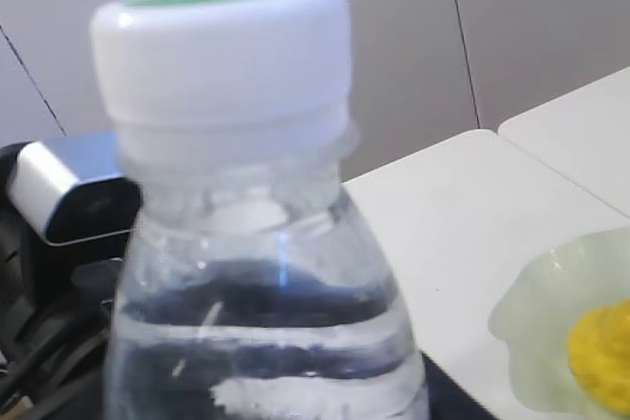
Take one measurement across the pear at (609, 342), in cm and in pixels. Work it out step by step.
Real size ≈ 7.1 cm
Endpoints: (609, 305), (609, 411)
Size in pixels = 411 - 305 = 106 px
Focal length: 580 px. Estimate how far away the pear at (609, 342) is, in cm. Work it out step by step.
Distance from the camera = focal length * real size / size in pixels = 580 * 7.1 / 106 = 38.8 cm
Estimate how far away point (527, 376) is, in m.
0.412
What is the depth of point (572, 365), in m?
0.412
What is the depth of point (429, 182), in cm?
73.5
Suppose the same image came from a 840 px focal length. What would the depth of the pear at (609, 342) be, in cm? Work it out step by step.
Distance from the camera = focal length * real size / size in pixels = 840 * 7.1 / 106 = 56.3 cm
